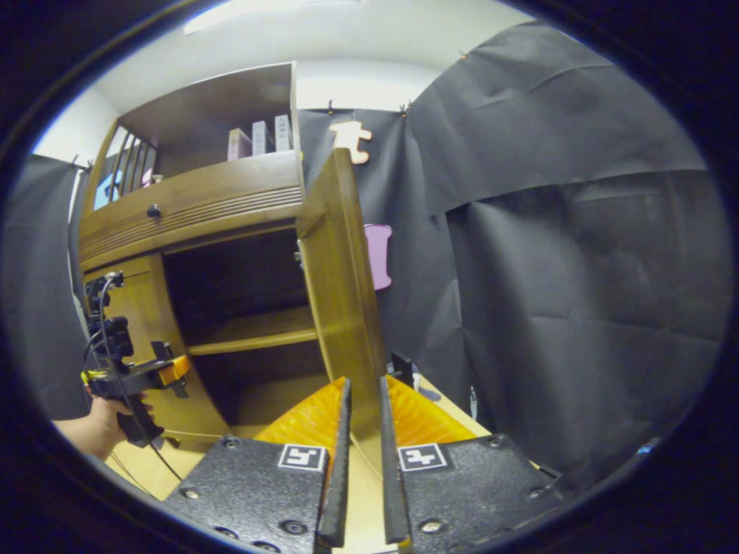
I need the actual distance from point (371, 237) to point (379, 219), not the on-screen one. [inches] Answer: 0.8 inches
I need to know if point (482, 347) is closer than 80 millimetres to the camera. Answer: No
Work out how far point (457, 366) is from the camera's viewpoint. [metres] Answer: 0.175 metres
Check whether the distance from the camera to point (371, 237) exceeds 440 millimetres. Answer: No
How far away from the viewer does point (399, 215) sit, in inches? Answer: 7.8 inches
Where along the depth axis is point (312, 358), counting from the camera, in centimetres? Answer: 14.7 centimetres
